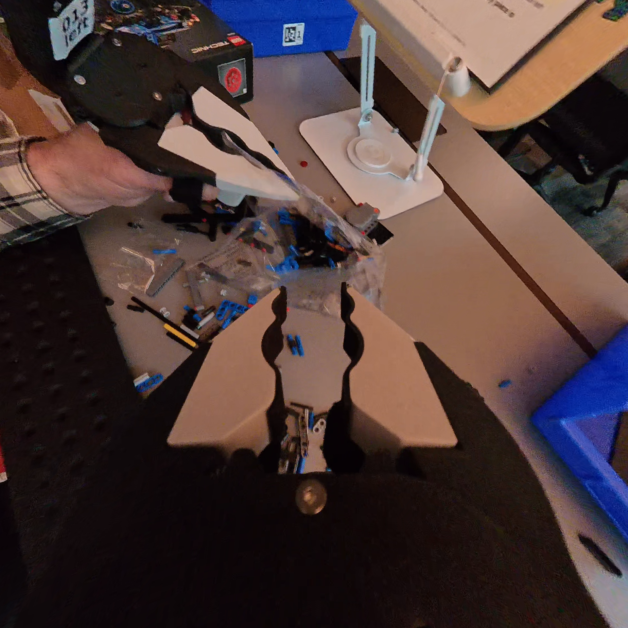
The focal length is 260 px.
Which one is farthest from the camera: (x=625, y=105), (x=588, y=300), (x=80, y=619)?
(x=625, y=105)

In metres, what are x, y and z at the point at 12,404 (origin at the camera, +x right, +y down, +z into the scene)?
(-0.248, 0.075, 0.217)

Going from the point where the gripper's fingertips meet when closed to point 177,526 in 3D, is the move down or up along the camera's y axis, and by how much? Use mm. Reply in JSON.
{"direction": "down", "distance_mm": 51}

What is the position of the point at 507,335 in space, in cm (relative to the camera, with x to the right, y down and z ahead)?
(25.6, 2.8, 34.9)

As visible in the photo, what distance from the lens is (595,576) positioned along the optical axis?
0.845 feet

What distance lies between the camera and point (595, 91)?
3.066ft

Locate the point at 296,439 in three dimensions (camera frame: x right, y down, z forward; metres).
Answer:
(-0.017, 0.124, 0.259)

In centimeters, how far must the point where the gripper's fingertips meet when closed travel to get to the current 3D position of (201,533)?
12.1

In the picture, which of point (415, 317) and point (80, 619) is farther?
point (415, 317)

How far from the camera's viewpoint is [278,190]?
20.6cm

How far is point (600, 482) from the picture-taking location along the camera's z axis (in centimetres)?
25.0

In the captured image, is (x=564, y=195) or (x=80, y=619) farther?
(x=564, y=195)

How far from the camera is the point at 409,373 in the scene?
8.2cm

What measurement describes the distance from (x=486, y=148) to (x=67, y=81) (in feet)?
2.023

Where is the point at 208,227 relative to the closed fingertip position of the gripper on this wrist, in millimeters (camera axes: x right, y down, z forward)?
(-136, -96, 185)

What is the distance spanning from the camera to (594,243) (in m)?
1.564

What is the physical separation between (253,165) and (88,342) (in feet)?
0.715

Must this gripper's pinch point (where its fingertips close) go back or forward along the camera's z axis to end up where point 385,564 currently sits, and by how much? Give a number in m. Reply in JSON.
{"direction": "back", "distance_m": 0.111}

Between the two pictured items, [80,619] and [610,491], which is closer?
[80,619]

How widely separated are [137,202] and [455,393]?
0.299 meters

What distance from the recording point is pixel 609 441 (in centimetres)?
31.5

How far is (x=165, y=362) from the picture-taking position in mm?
268

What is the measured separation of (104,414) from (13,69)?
1.589ft

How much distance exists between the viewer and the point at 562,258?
1.385ft

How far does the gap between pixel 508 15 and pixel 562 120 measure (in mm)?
1264

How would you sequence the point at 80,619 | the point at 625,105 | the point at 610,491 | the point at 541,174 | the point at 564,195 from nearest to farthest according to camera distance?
the point at 80,619
the point at 610,491
the point at 625,105
the point at 541,174
the point at 564,195

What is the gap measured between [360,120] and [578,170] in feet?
3.857
